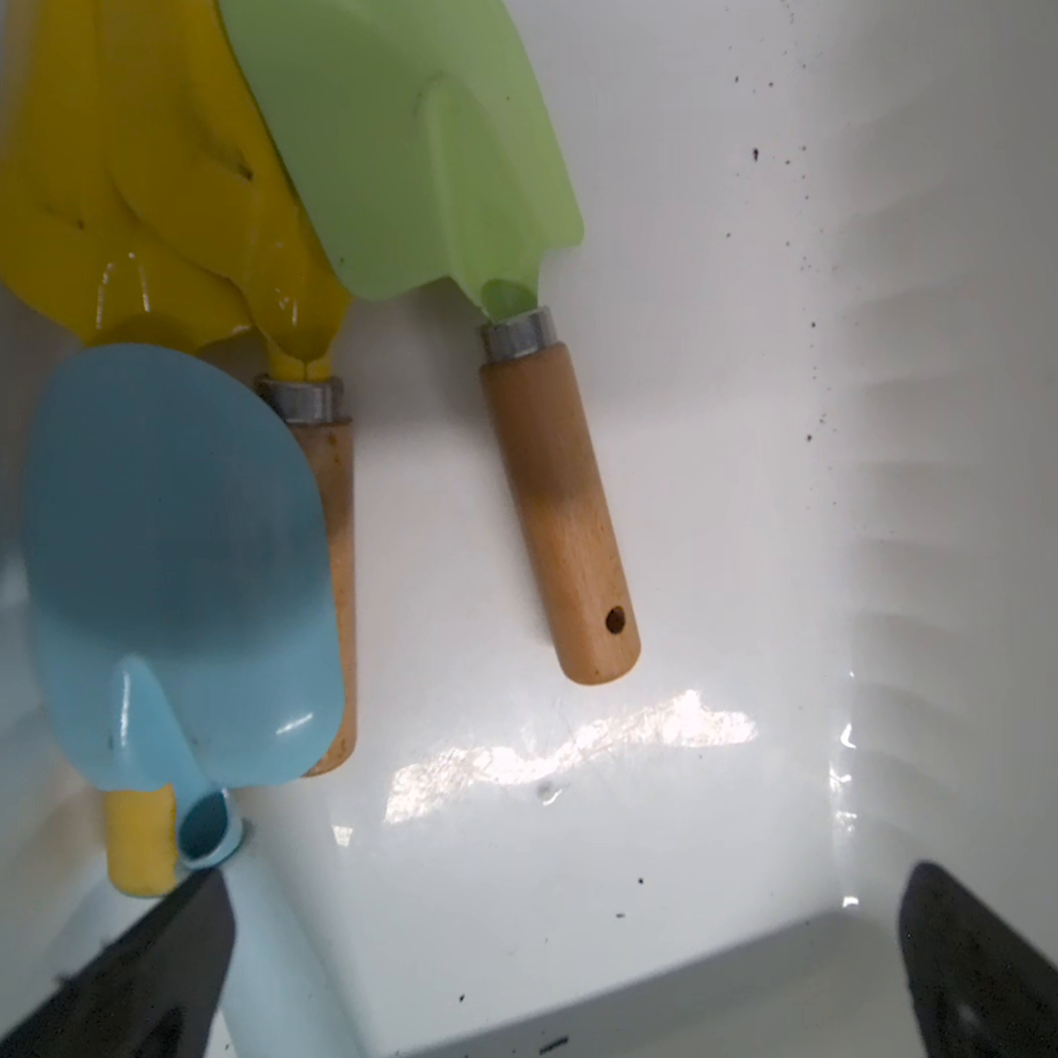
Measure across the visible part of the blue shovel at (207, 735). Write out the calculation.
Real size: about 5.7 cm
Edge pixels: (63, 749), (340, 724)
Apparent size = sqrt((340 - 63)^2 + (749 - 724)^2) = 278 px
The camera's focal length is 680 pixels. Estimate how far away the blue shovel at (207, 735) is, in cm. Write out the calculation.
Distance from the camera = focal length * real size / apparent size = 680 * 5.7 / 278 = 13.9 cm
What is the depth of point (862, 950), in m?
0.22
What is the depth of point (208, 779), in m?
0.14
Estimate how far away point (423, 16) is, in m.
0.14
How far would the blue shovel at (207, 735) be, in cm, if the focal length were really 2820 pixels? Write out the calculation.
Distance from the camera = focal length * real size / apparent size = 2820 * 5.7 / 278 = 57.8 cm
